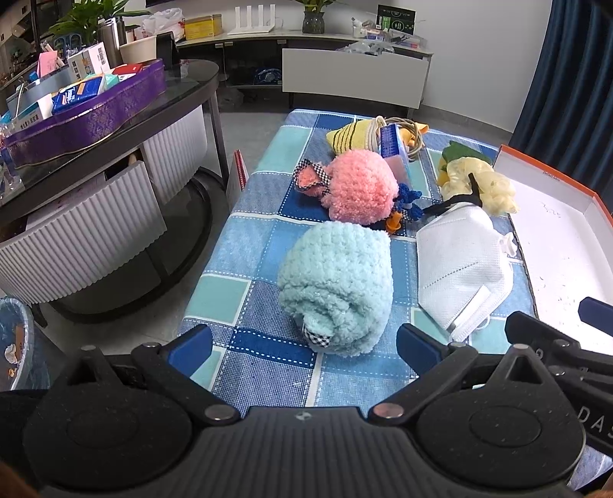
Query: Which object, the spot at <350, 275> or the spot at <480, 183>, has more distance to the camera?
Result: the spot at <480, 183>
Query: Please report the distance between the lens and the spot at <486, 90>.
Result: ~1.226 m
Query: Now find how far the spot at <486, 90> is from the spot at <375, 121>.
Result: ~1.628 m
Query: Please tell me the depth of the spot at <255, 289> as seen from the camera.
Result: ~0.211 m
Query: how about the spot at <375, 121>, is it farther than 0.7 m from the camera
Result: no
